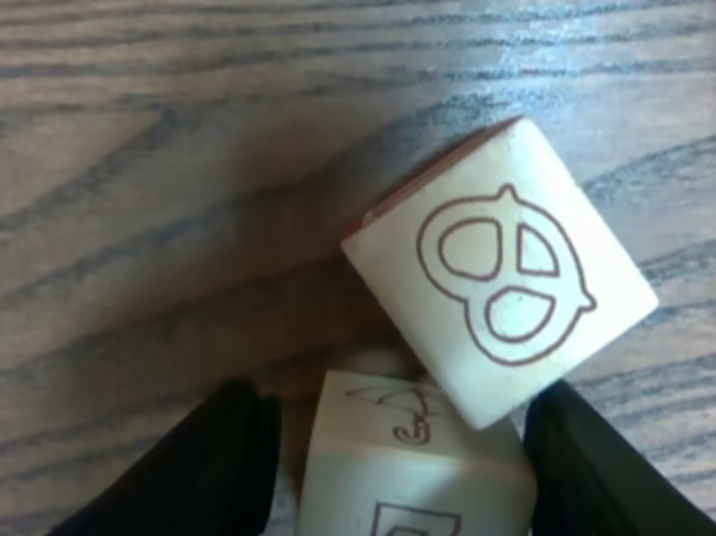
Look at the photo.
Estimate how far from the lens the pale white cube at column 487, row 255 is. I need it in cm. Around 8.2 cm.
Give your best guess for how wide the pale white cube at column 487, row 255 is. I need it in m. Around 0.029 m.
